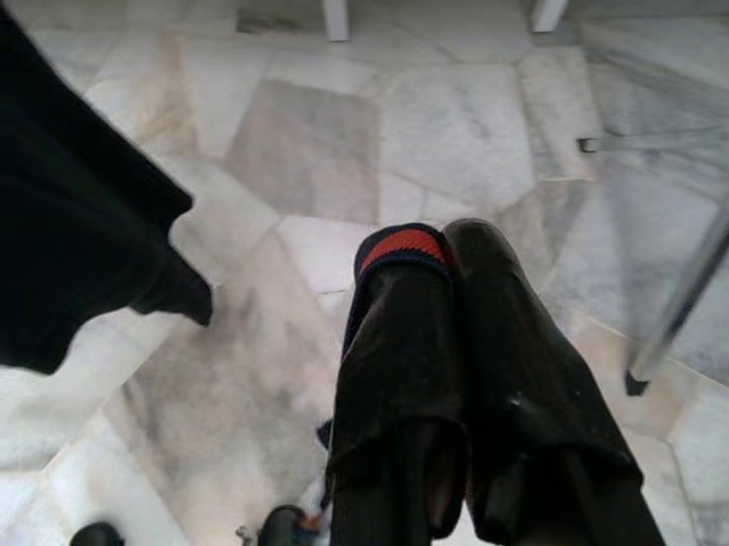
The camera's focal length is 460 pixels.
Which is farther out, pixel 150,36 or pixel 263,463? pixel 150,36
Find the distance between pixel 242,503 and the camera. Use centimetres. Just the number. 62
Pixel 673,396 is how far from the camera (centimetres)? Just the number. 67
How far is it from pixel 186,495 over to pixel 242,503 (centimetres)? Just the number. 8
What is the distance between the camera and pixel 198,463 (centimetres)? Just the number. 64
